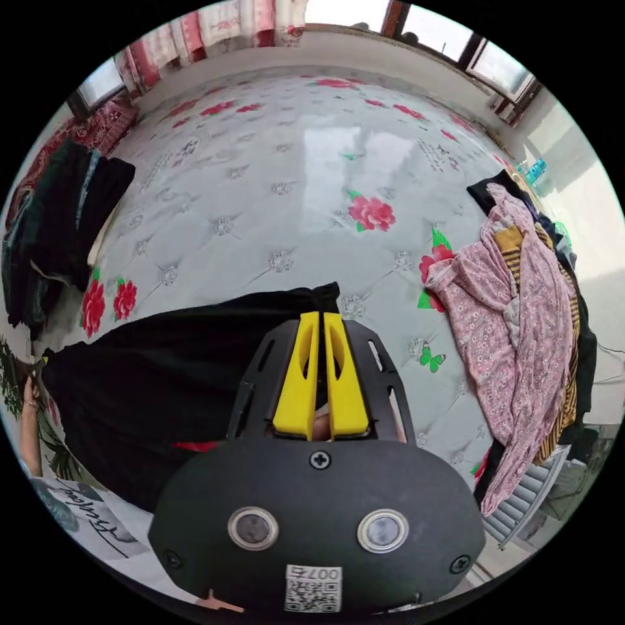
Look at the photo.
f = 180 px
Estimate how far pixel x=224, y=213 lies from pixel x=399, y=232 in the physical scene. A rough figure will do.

277mm.

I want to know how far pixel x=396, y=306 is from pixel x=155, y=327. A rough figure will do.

339mm.

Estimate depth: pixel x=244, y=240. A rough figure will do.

236mm.

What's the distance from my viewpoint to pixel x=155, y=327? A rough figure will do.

203mm.

